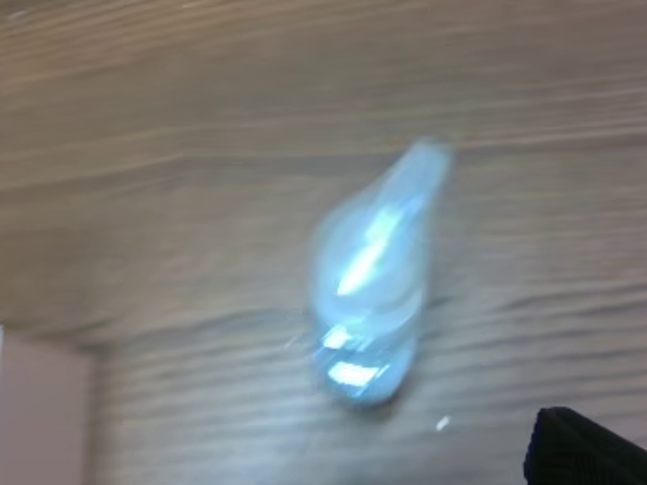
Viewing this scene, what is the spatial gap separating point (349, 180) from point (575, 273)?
0.13 metres

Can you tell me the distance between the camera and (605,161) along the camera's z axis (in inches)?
14.48

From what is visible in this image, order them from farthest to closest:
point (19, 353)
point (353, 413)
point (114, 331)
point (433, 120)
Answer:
point (433, 120) → point (114, 331) → point (353, 413) → point (19, 353)

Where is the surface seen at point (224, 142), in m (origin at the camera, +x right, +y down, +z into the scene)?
(-0.065, -0.066, 0.391)

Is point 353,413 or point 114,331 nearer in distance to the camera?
point 353,413

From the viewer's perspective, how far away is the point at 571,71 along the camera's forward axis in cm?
38.7

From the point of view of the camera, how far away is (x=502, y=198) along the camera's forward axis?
366mm

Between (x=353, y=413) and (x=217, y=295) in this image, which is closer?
(x=353, y=413)

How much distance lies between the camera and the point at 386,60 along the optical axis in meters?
0.40

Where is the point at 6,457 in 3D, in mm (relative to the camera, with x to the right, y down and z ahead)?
(-140, 96, 253)

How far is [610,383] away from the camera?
1.091ft

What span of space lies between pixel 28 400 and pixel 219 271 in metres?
0.13

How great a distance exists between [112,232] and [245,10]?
0.18 m

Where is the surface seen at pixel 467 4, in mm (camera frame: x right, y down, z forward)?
(93, -156, 408)

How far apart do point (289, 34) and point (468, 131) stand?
0.14 meters

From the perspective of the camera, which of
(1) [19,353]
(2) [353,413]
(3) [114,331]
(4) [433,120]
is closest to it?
(1) [19,353]

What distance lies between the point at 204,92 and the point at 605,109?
24.8 centimetres

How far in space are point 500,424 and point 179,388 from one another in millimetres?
174

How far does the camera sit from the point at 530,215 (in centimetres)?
36.2

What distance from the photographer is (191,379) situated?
347mm

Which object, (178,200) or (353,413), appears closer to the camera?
(353,413)

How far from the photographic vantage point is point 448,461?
12.83 inches

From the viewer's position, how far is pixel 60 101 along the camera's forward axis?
41.3 cm
